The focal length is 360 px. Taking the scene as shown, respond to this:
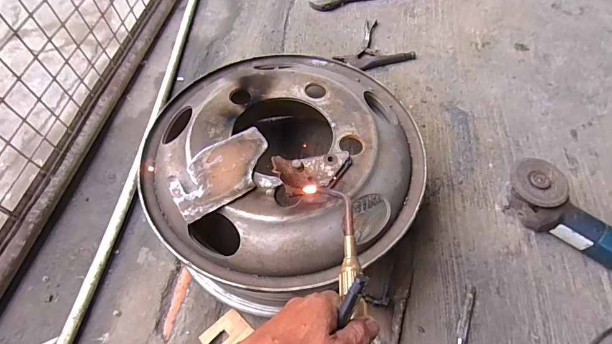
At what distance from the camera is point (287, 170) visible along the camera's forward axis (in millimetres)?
469

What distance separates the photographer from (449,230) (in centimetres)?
67.0

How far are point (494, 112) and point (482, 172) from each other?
177mm

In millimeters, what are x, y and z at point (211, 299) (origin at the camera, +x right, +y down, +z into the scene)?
(-161, 218, 607)

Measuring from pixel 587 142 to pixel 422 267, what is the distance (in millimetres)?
483

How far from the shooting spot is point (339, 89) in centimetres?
58.0

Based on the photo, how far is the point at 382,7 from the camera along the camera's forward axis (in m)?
1.045

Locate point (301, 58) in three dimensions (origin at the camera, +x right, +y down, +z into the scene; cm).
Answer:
(-0.8, -21.8, 68.2)

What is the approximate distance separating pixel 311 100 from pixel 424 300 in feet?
1.275

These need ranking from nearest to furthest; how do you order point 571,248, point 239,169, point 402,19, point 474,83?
point 239,169, point 571,248, point 474,83, point 402,19

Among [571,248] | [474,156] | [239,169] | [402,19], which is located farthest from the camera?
[402,19]

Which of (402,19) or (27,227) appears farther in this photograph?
(402,19)

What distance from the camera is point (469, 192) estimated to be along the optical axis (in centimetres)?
71.2

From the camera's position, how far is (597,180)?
28.35 inches

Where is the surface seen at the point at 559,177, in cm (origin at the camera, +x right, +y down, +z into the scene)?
(43.4, 1.0, 60.9)

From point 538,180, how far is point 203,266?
56.1cm

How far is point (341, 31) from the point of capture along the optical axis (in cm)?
99.3

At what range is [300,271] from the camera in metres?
0.454

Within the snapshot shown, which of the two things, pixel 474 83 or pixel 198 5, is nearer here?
pixel 474 83

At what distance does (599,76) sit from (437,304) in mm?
735

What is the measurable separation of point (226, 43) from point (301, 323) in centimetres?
85.5

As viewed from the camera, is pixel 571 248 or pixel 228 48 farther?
pixel 228 48

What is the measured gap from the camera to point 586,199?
2.291 feet
